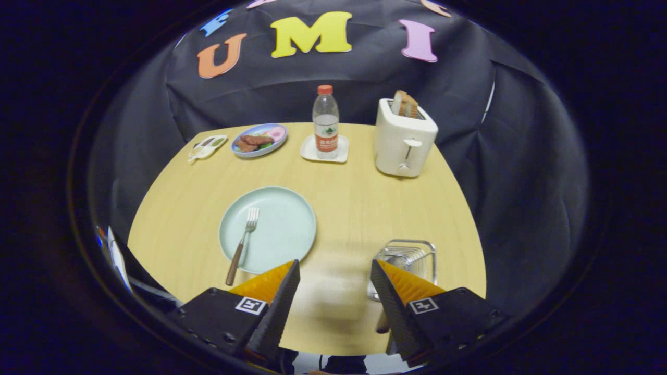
Query: Give me the depth of the plate near (281,228). Answer in a sentence.
Result: It's 316 mm away.
Query: The fork near (243,243) is how far from the camera? Answer in a sentence.
Result: That's 282 mm.
Query: Is point (306,222) or point (367,136) the nearer one? Answer in a sentence.
Result: Point (306,222) is closer to the camera.
Query: How far away does point (294,85) sit from the point where this was shot? Tell me briefly.
Result: Approximately 606 mm.
Query: Of point (303,143) and point (307,275), which has the smaller depth? Tell me briefly.
Result: Point (307,275), by the look of it.
